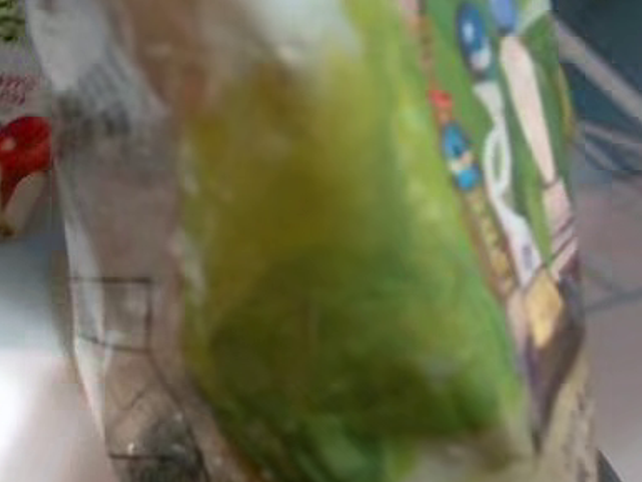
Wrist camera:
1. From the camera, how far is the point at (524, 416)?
0.062 meters
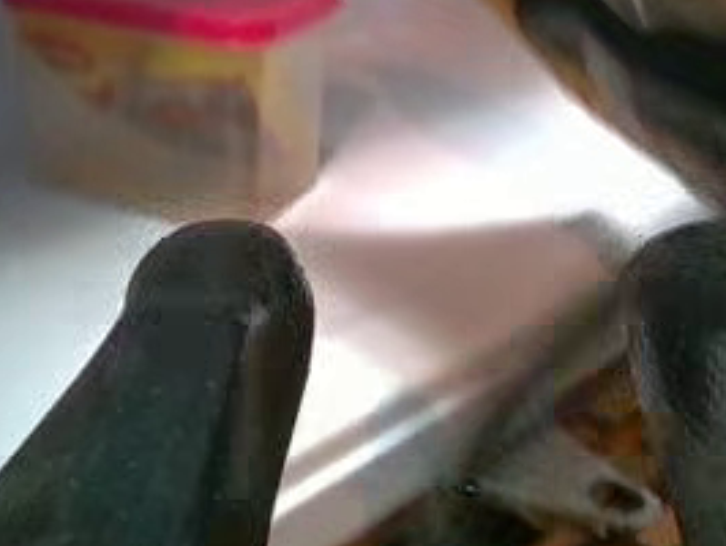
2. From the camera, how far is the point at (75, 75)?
0.323 meters
